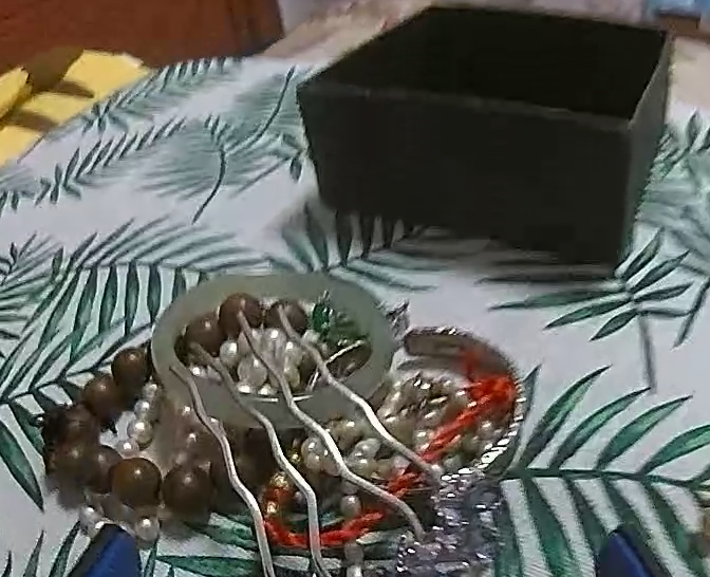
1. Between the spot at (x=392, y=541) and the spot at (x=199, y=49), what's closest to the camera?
spot at (x=392, y=541)
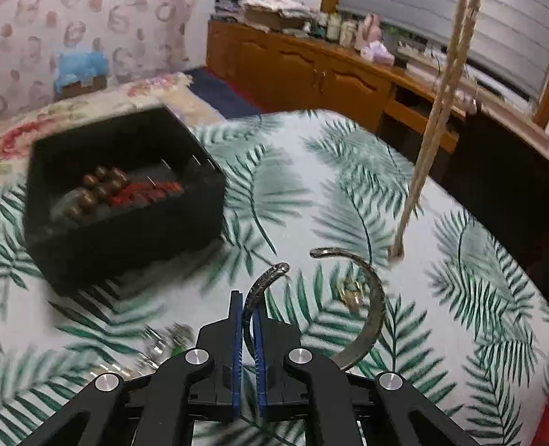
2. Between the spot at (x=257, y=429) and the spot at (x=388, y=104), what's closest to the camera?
spot at (x=257, y=429)
